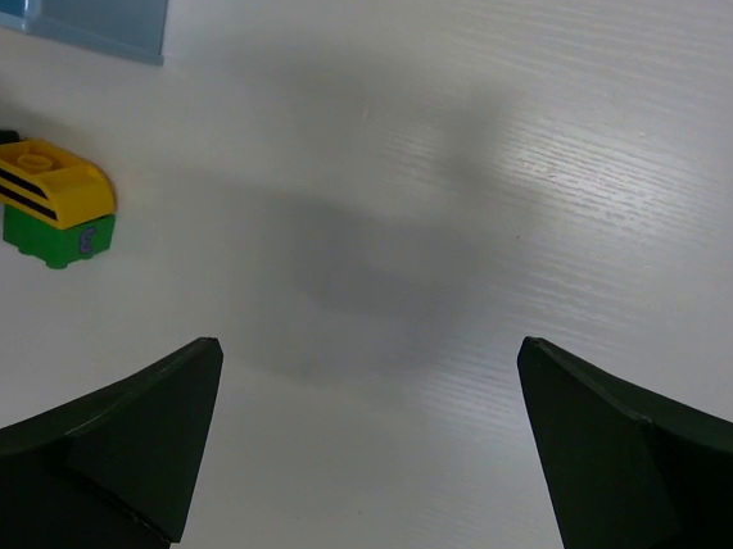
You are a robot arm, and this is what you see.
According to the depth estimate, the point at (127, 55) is 21.2 cm from the camera.
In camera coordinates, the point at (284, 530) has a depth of 28.1 cm.
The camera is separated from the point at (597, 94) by 19.9 cm.
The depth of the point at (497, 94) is 20.7 cm.
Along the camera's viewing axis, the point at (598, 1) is 19.2 cm out.
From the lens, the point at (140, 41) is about 21.4 cm away.
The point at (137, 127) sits 24.1 cm from the camera.
